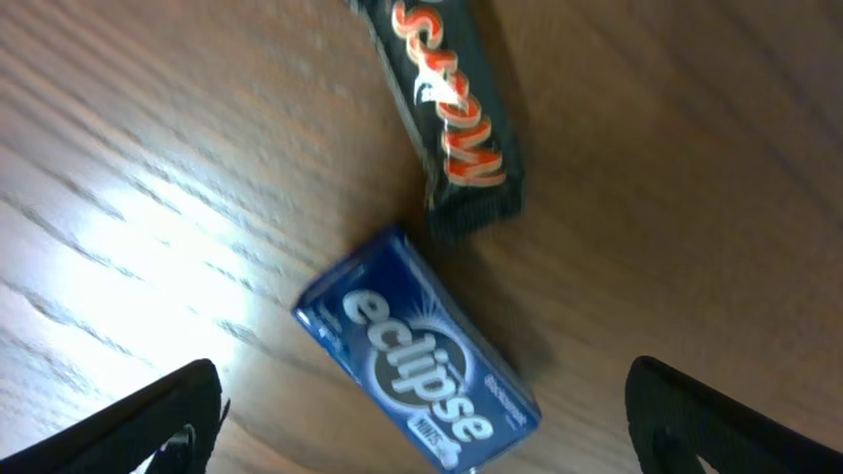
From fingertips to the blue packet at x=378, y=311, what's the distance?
31mm
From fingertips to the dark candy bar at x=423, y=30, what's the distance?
85mm
